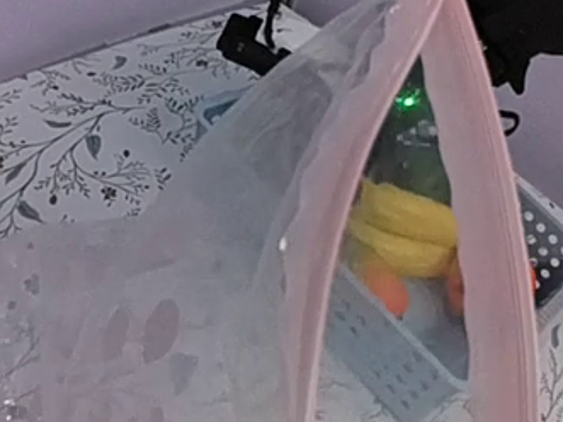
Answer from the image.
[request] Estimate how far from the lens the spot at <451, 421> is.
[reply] About 40.1 centimeters
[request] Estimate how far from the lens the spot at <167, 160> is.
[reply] About 51.1 centimeters
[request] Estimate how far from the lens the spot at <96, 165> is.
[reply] About 48.7 centimeters
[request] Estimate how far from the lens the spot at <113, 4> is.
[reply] About 60.2 centimeters
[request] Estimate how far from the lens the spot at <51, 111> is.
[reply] About 51.8 centimeters
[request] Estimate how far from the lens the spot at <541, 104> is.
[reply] About 63.9 centimeters
